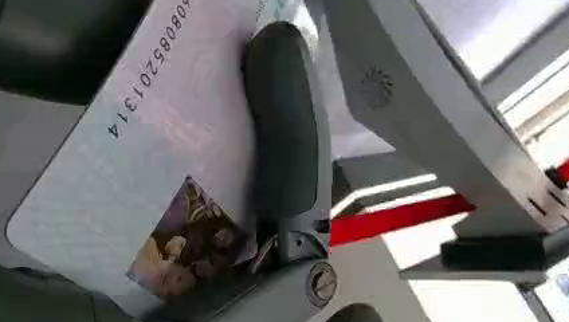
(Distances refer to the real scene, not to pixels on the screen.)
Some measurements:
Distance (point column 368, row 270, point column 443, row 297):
0.44 metres
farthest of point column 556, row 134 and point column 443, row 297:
Point column 556, row 134
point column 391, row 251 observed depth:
3.16 metres
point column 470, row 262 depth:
1.14 metres
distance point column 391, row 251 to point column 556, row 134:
1.84 metres
